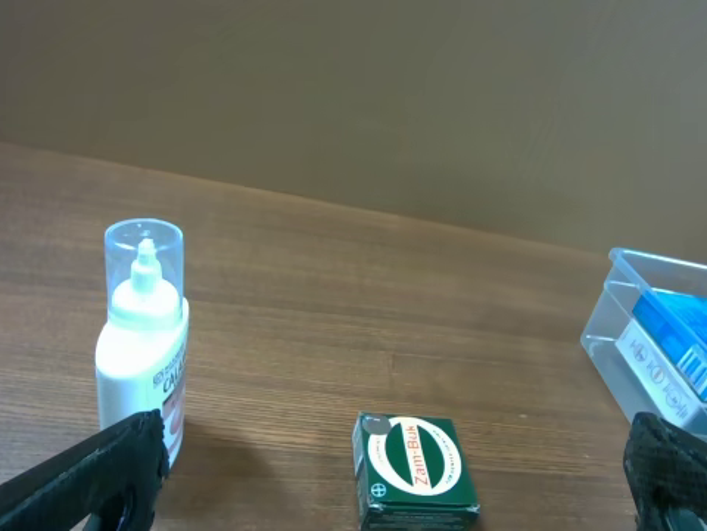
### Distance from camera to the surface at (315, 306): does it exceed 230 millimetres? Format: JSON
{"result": true}

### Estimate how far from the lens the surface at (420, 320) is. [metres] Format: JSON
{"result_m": 0.434}

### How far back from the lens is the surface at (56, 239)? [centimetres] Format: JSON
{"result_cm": 43.7}

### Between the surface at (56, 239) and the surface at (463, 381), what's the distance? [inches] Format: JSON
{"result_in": 14.4}

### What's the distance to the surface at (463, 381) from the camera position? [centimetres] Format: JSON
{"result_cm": 37.5}

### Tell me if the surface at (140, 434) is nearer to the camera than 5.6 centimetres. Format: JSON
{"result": false}

